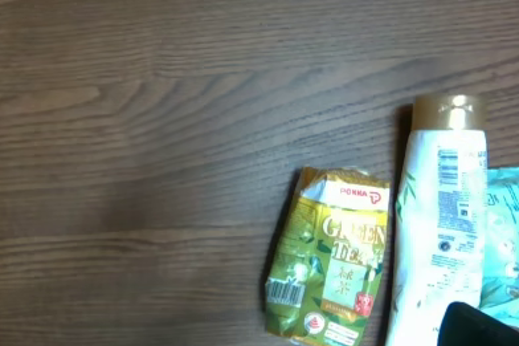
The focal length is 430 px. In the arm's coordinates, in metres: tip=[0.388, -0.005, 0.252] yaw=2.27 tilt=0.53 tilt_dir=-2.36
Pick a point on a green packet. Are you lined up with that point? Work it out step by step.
Green packet: pixel (323, 283)
Where the gripper would land: (217, 238)
Error right in the picture ≈ 0.078 m
Error up in the picture ≈ -0.027 m
Picture right, in the arm's axes = (cos(yaw), sin(yaw)) = (cos(2.27), sin(2.27)) = (-0.644, 0.765)
Picture up, in the arm's axes = (-sin(yaw), cos(yaw)) = (-0.765, -0.644)
Move = error right × picture right + error up × picture up = 0.078 × (-0.644, 0.765) + (-0.027) × (-0.765, -0.644) = (-0.030, 0.077) m
Goal = tip + move = (0.388, -0.005) + (-0.030, 0.077) = (0.358, 0.072) m
Distance to move = √((-0.030)² + 0.077²) = 0.083 m
Lined up (within 0.02 m)? 0.083 ≥ 0.02, so no
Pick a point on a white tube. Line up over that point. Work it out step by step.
White tube: pixel (440, 206)
Where the gripper would land: (217, 238)
Error right in the picture ≈ 0.161 m
Error up in the picture ≈ 0.029 m
Picture right, in the arm's axes = (cos(yaw), sin(yaw)) = (cos(2.27), sin(2.27)) = (-0.644, 0.765)
Picture up, in the arm's axes = (-sin(yaw), cos(yaw)) = (-0.765, -0.644)
Move = error right × picture right + error up × picture up = 0.161 × (-0.644, 0.765) + 0.029 × (-0.765, -0.644) = (-0.126, 0.104) m
Goal = tip + move = (0.388, -0.005) + (-0.126, 0.104) = (0.262, 0.099) m
Distance to move = √((-0.126)² + 0.104²) = 0.163 m
Lined up to begin with (within 0.02 m)? 0.163 ≥ 0.02, so no
